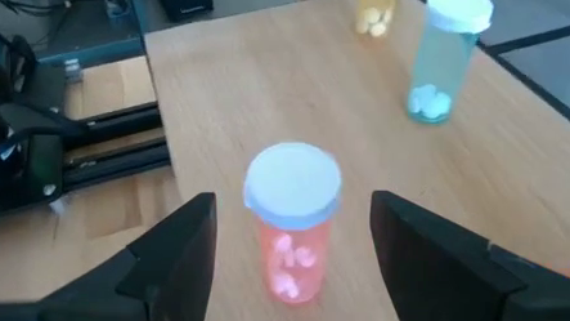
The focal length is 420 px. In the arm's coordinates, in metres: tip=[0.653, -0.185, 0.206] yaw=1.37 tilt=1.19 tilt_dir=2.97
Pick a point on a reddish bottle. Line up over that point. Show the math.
Reddish bottle: at (291, 237)
Going straight down, the gripper lands at: (302, 236)
Gap right in the picture ≈ -0.003 m
Gap up in the picture ≈ 0.004 m
Picture right, in the arm's axes = (cos(yaw), sin(yaw)) = (cos(1.37), sin(1.37)) = (0.199, 0.980)
Picture up, in the arm's axes = (-sin(yaw), cos(yaw)) = (-0.980, 0.199)
Move = gap right × picture right + gap up × picture up = -0.003 × (0.199, 0.980) + 0.004 × (-0.980, 0.199) = (-0.005, -0.002) m
New position = tip + move = (0.653, -0.185) + (-0.005, -0.002) = (0.648, -0.187) m
Length of the move = √((-0.005)² + (-0.002)²) = 0.005 m
Lined up before moving (within 0.02 m)? 0.005 < 0.02, so yes
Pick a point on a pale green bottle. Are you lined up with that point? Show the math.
Pale green bottle: at (443, 56)
Going straight down, the gripper lands at: (302, 236)
Gap right in the picture ≈ 0.073 m
Gap up in the picture ≈ 0.099 m
Picture right, in the arm's axes = (cos(yaw), sin(yaw)) = (cos(1.37), sin(1.37)) = (0.199, 0.980)
Picture up, in the arm's axes = (-sin(yaw), cos(yaw)) = (-0.980, 0.199)
Move = gap right × picture right + gap up × picture up = 0.073 × (0.199, 0.980) + 0.099 × (-0.980, 0.199) = (-0.082, 0.091) m
New position = tip + move = (0.653, -0.185) + (-0.082, 0.091) = (0.571, -0.094) m
Length of the move = √((-0.082)² + 0.091²) = 0.122 m
Lined up (within 0.02 m)? 0.122 ≥ 0.02, so no
